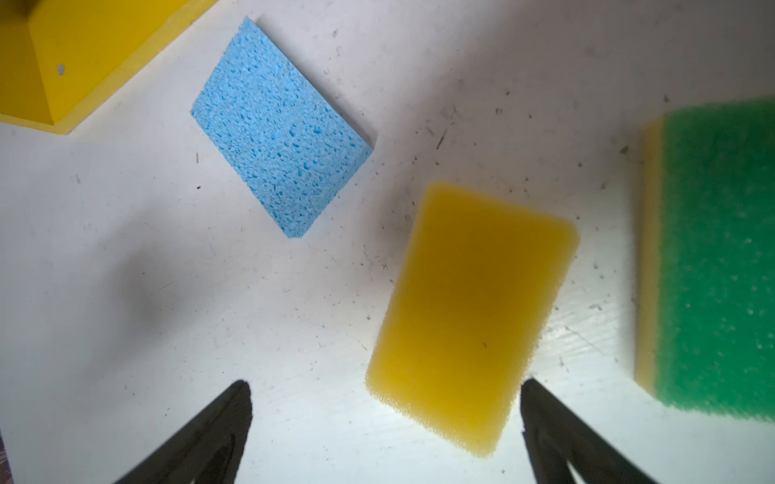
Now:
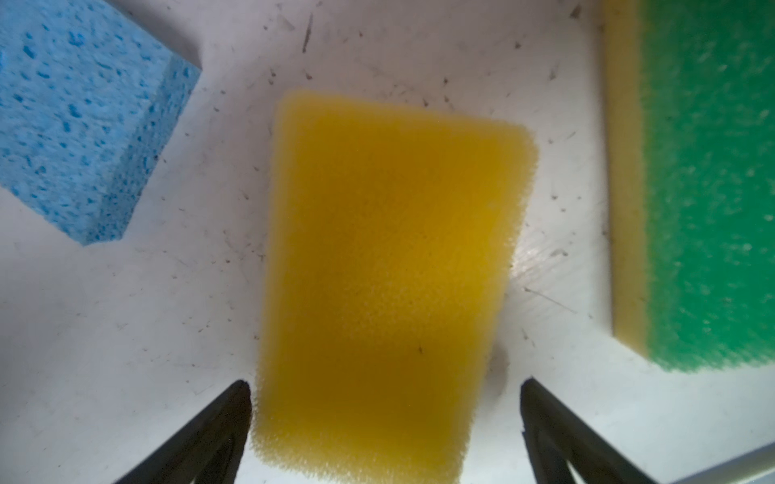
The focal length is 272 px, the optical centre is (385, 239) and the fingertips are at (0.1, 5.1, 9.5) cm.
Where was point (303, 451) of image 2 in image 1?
[395, 395]
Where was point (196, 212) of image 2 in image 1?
[350, 230]
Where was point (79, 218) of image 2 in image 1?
[292, 223]
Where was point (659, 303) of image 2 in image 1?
[663, 355]
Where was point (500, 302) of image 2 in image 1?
[541, 329]
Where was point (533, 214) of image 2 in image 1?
[577, 275]
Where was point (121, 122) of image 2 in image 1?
[329, 175]
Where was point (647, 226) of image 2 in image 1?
[658, 299]
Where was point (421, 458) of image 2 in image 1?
[471, 420]
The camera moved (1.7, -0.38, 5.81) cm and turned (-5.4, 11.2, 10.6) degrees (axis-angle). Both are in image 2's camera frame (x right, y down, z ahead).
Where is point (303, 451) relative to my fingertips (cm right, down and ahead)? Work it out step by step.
In image 1: (395, 395)
Lens distortion: small
With the camera's turn undone = (395, 395) rotated by (5.4, -11.2, -10.6) degrees = (368, 363)
Parallax in y = 363 - 451 = -88 px
Pixels from centre = 363 - 239 = 124 px
Depth = (focal length * move down - pixels from centre * move ahead) / parallax = (272 * (-0.38) - 124 * 5.81) / (-88) = (-103.36 - 720.44) / (-88) = -823.8 / (-88) = 9.4 cm
Right of the camera ≈ -2.8 cm
Down from the camera ≈ 6.8 cm
Offset = (right, down, depth) - fingertips = (-2.8, 6.8, 9.4) - (0.1, 5.1, 9.5) = (-2.9, 1.7, -0.1) cm
Between the fingers? maybe
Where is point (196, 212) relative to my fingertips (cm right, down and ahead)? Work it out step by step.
In image 1: (350, 230)
Lens distortion: small
With the camera's turn undone = (350, 230) rotated by (5.4, -11.2, -10.6) degrees = (290, 215)
Parallax in x = 290 - 196 = 94 px
Pixels from centre = 290 - 385 = -95 px
Depth = (focal length * move right - pixels from centre * move ahead) / parallax = (272 * 1.7 - (-95) * 5.81) / 94 = (462.4 - (-551.95)) / 94 = 1014.35 / 94 = 10.8 cm
Right of the camera = (x - centre x) * depth / focal length = (196 - 385) * 10.8 / 272 = -7.5 cm
Down from the camera = (y - centre y) * depth / focal length = (212 - 239) * 10.8 / 272 = -1.1 cm
Offset = (right, down, depth) - fingertips = (-7.5, -1.1, 10.8) - (0.1, 5.1, 9.5) = (-7.6, -6.2, 1.3) cm
Between the fingers? no
